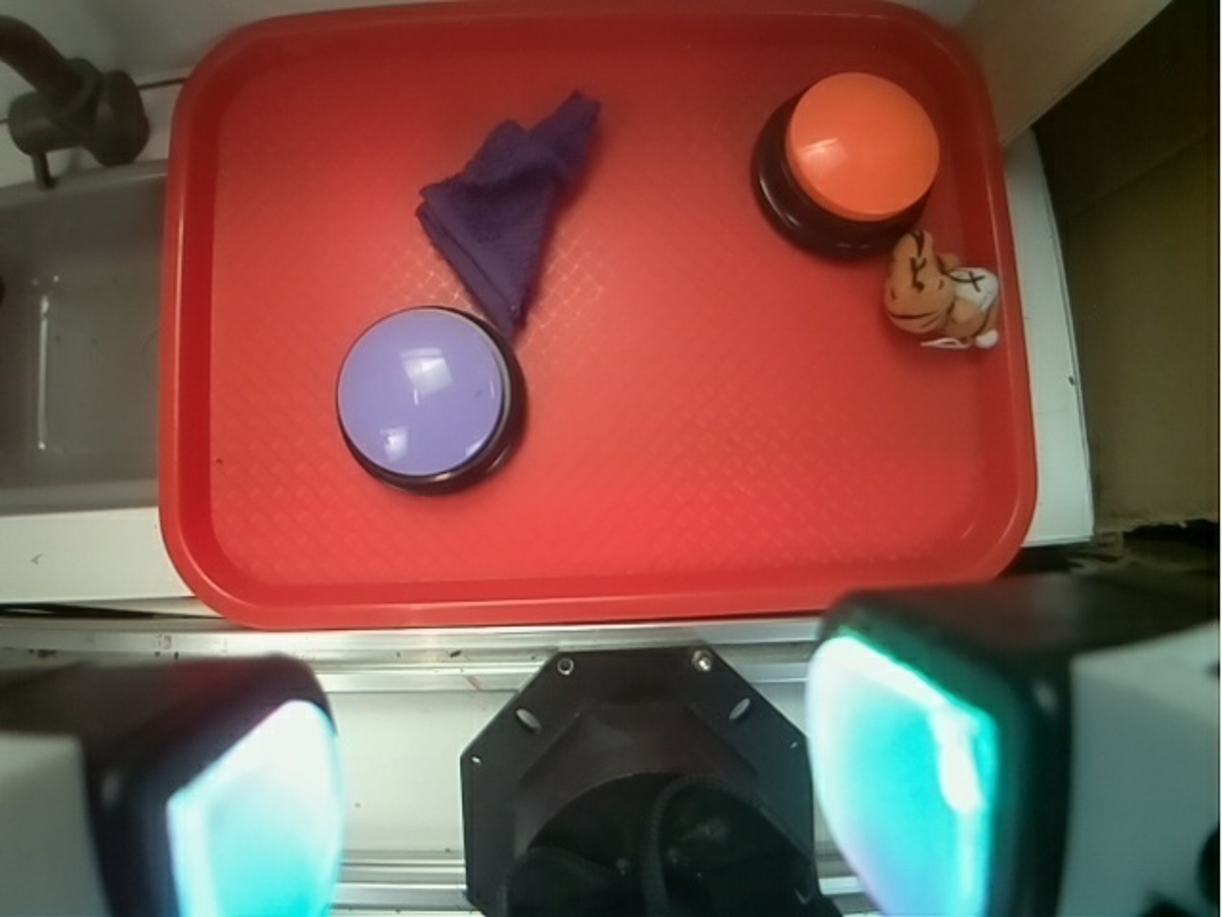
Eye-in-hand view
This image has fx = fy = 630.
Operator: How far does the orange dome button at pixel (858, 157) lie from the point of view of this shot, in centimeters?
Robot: approximately 27 centimeters
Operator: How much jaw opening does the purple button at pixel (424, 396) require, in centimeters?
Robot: approximately 8 centimeters
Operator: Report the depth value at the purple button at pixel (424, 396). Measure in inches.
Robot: approximately 11 inches
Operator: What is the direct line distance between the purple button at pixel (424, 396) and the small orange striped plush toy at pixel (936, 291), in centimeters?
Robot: approximately 23 centimeters
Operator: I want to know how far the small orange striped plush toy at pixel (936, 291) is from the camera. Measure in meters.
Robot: approximately 0.27 meters
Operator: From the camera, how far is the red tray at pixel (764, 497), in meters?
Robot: approximately 0.30 meters
